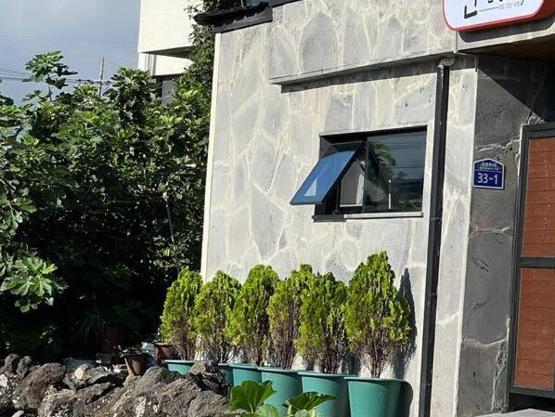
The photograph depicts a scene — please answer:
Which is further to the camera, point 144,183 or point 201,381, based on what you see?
point 144,183

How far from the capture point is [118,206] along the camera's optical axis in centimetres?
1704

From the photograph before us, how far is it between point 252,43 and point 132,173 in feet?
11.9

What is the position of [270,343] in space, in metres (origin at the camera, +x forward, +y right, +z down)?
(13.33, -0.07, 1.37)

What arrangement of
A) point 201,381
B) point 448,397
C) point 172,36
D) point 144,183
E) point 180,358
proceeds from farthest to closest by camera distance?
point 172,36 → point 144,183 → point 180,358 → point 448,397 → point 201,381

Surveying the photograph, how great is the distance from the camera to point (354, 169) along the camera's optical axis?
13.2m

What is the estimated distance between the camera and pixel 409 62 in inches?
480

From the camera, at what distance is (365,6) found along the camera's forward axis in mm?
12654

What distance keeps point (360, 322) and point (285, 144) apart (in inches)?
107

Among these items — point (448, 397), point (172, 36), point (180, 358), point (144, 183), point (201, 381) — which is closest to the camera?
point (201, 381)

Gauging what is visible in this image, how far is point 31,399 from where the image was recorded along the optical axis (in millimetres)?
11883

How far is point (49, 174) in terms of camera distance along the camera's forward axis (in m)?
16.0

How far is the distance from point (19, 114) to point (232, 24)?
320cm

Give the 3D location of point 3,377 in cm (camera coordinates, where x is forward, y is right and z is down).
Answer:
(1249, -261, 161)

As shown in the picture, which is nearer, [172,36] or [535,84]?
[535,84]

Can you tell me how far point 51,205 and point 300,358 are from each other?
4.42m

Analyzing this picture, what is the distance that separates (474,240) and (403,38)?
204 centimetres

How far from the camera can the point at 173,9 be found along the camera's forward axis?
21.6 metres

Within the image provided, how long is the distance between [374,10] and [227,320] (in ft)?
12.0

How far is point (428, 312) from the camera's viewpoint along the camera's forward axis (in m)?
11.8

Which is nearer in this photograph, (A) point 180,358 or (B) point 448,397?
(B) point 448,397

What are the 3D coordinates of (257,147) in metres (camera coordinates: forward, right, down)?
(14.47, -0.22, -0.68)

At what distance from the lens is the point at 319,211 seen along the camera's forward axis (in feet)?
44.2
